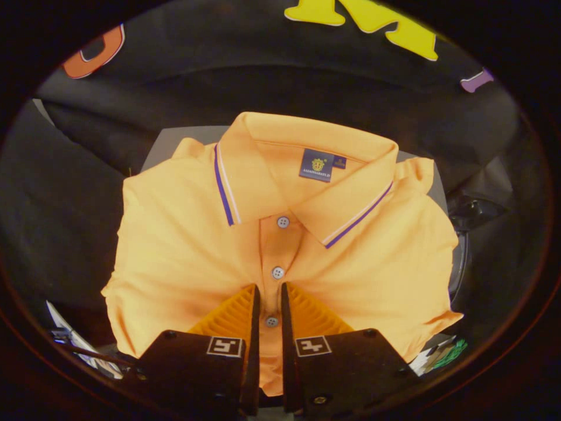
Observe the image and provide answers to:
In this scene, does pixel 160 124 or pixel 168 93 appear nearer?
pixel 168 93

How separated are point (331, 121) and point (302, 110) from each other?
0.109 meters

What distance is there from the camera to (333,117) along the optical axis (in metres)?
0.519

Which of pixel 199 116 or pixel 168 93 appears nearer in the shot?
pixel 168 93

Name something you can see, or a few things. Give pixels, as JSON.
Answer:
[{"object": "folded orange polo shirt", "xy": [198, 245]}]

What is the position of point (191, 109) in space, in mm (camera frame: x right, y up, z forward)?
(-268, 356, 445)

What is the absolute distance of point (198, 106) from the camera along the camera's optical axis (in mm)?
440

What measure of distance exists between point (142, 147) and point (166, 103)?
28.1cm

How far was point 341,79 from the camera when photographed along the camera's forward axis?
1.157 ft

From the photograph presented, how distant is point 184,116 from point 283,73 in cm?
34.2

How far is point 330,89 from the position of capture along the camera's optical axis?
1.304ft

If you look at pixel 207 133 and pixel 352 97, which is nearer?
pixel 207 133

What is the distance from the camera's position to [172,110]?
0.431m

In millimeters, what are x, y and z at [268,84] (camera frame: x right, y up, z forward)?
(-27, 381, 385)

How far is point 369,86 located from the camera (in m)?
0.363

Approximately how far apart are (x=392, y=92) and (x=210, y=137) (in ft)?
1.750

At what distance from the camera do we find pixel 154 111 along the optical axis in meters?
0.412

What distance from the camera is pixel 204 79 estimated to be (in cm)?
33.6
